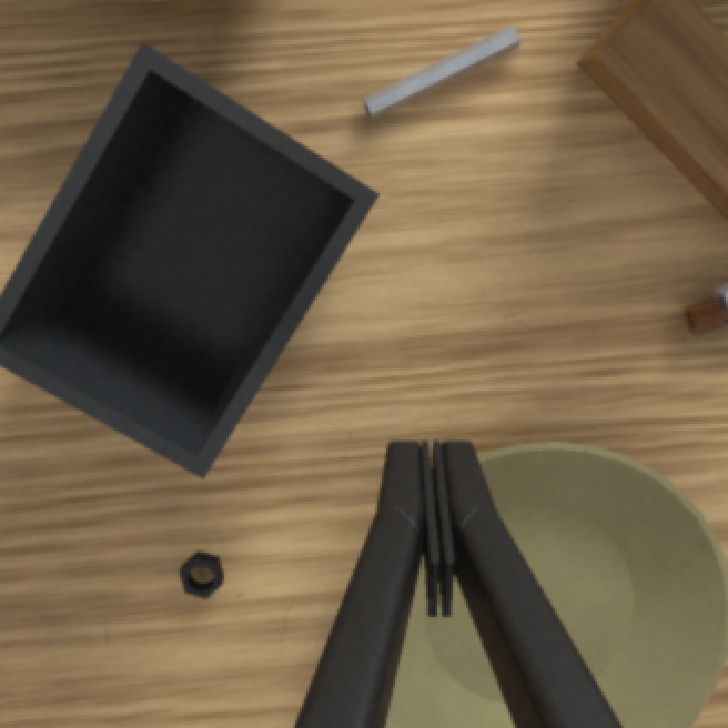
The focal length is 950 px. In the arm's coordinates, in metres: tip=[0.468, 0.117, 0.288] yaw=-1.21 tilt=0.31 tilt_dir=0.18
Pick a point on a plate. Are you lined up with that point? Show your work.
Plate: pixel (611, 600)
Going straight down, the gripper lands at: (360, 287)
Gap right in the picture ≈ 0.109 m
Gap up in the picture ≈ -0.137 m
Picture right, in the arm's axes = (cos(yaw), sin(yaw)) = (cos(-1.21), sin(-1.21)) = (0.353, -0.936)
Picture up, in the arm's axes = (-sin(yaw), cos(yaw)) = (0.936, 0.353)
Move = gap right × picture right + gap up × picture up = 0.109 × (0.353, -0.936) + (-0.137) × (0.936, 0.353) = (-0.090, -0.150) m
Goal = tip + move = (0.468, 0.117) + (-0.090, -0.150) = (0.378, -0.033) m
Distance to move = √((-0.090)² + (-0.150)²) = 0.175 m
Lined up (within 0.02 m)? 0.175 ≥ 0.02, so no
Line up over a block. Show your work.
Block: pixel (715, 116)
Going straight down, the gripper lands at: (360, 287)
Gap right in the picture ≈ 0.128 m
Gap up in the picture ≈ 0.066 m
Picture right, in the arm's axes = (cos(yaw), sin(yaw)) = (cos(-1.21), sin(-1.21)) = (0.353, -0.936)
Picture up, in the arm's axes = (-sin(yaw), cos(yaw)) = (0.936, 0.353)
Move = gap right × picture right + gap up × picture up = 0.128 × (0.353, -0.936) + 0.066 × (0.936, 0.353) = (0.107, -0.097) m
Goal = tip + move = (0.468, 0.117) + (0.107, -0.097) = (0.575, 0.020) m
Distance to move = √(0.107² + (-0.097)²) = 0.144 m
Lined up to begin with (within 0.02 m)? 0.144 ≥ 0.02, so no
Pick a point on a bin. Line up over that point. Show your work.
Bin: pixel (174, 265)
Going straight down, the gripper lands at: (360, 287)
Gap right in the picture ≈ -0.073 m
Gap up in the picture ≈ 0.010 m
Picture right, in the arm's axes = (cos(yaw), sin(yaw)) = (cos(-1.21), sin(-1.21)) = (0.353, -0.936)
Picture up, in the arm's axes = (-sin(yaw), cos(yaw)) = (0.936, 0.353)
Move = gap right × picture right + gap up × picture up = -0.073 × (0.353, -0.936) + 0.010 × (0.936, 0.353) = (-0.016, 0.072) m
Goal = tip + move = (0.468, 0.117) + (-0.016, 0.072) = (0.452, 0.189) m
Distance to move = √((-0.016)² + 0.072²) = 0.074 m
Lined up to begin with (within 0.02 m)? 0.074 ≥ 0.02, so no
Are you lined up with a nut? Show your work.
Nut: pixel (203, 587)
Going straight down, the gripper lands at: (360, 287)
Gap right in the picture ≈ -0.067 m
Gap up in the picture ≈ -0.126 m
Picture right, in the arm's axes = (cos(yaw), sin(yaw)) = (cos(-1.21), sin(-1.21)) = (0.353, -0.936)
Picture up, in the arm's axes = (-sin(yaw), cos(yaw)) = (0.936, 0.353)
Move = gap right × picture right + gap up × picture up = -0.067 × (0.353, -0.936) + (-0.126) × (0.936, 0.353) = (-0.142, 0.018) m
Goal = tip + move = (0.468, 0.117) + (-0.142, 0.018) = (0.326, 0.135) m
Distance to move = √((-0.142)² + 0.018²) = 0.143 m
Lined up (within 0.02 m)? 0.143 ≥ 0.02, so no
